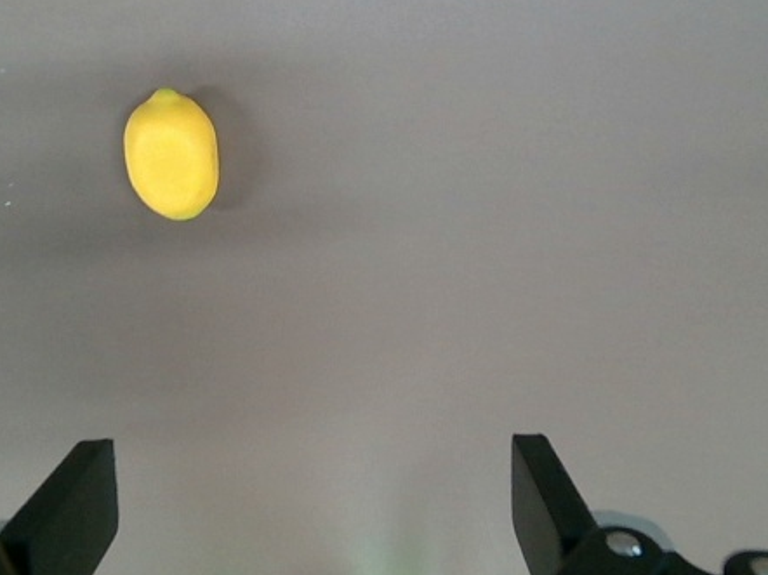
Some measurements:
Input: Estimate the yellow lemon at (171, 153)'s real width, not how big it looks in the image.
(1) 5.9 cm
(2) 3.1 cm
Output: 1
